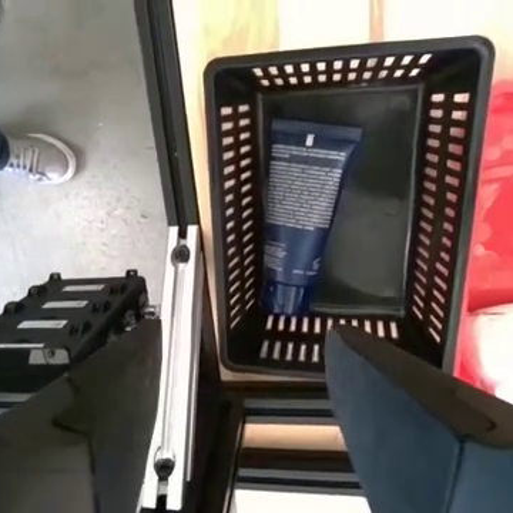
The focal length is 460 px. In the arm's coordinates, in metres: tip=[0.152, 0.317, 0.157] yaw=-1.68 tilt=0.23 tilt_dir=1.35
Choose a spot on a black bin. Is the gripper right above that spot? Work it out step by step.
Black bin: at (349, 86)
Where the gripper would land: (285, 205)
Offset right in the picture ~ 0.028 m
Offset up in the picture ~ 0.059 m
Picture right, in the arm's axes = (cos(yaw), sin(yaw)) = (cos(-1.68), sin(-1.68)) = (-0.109, -0.994)
Picture up, in the arm's axes = (-sin(yaw), cos(yaw)) = (0.994, -0.109)
Move = offset right * picture right + offset up * picture up = 0.028 * (-0.109, -0.994) + 0.059 * (0.994, -0.109) = (0.056, -0.034) m
Goal = tip + move = (0.152, 0.317) + (0.056, -0.034) = (0.208, 0.283) m
Distance to move = sqrt(0.056**2 + (-0.034)**2) = 0.066 m
Lined up (within 0.02 m)? 0.066 >= 0.02, so no
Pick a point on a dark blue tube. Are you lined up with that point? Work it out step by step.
Dark blue tube: at (307, 214)
Where the gripper would land: (285, 205)
Offset right in the picture ~ 0.011 m
Offset up in the picture ~ -0.004 m
Picture right, in the arm's axes = (cos(yaw), sin(yaw)) = (cos(-1.68), sin(-1.68)) = (-0.109, -0.994)
Picture up, in the arm's axes = (-sin(yaw), cos(yaw)) = (0.994, -0.109)
Move = offset right * picture right + offset up * picture up = 0.011 * (-0.109, -0.994) + (-0.004) * (0.994, -0.109) = (-0.005, -0.010) m
Goal = tip + move = (0.152, 0.317) + (-0.005, -0.010) = (0.147, 0.307) m
Distance to move = sqrt((-0.005)**2 + (-0.010)**2) = 0.011 m
Lined up (within 0.02 m)? 0.011 < 0.02, so yes
